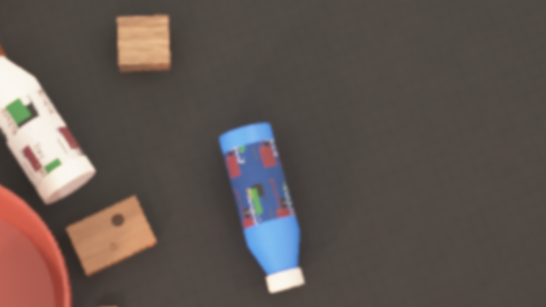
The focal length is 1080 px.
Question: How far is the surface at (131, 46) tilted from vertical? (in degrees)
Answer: 90 degrees

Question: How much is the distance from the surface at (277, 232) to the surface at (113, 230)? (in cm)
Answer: 14.4 cm

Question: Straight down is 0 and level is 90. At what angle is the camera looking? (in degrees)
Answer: 11 degrees

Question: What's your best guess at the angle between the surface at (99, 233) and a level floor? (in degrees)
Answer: 0 degrees

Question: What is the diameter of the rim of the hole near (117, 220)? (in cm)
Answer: 1.1 cm

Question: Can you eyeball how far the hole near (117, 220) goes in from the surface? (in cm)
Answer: 1.4 cm

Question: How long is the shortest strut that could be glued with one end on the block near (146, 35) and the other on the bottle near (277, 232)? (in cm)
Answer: 8.2 cm

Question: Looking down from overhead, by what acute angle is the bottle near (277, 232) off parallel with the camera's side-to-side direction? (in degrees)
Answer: 75 degrees

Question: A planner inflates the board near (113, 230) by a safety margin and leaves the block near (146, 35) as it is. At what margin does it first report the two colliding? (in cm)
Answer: 11.6 cm

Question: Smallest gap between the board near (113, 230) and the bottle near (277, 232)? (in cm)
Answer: 7.6 cm

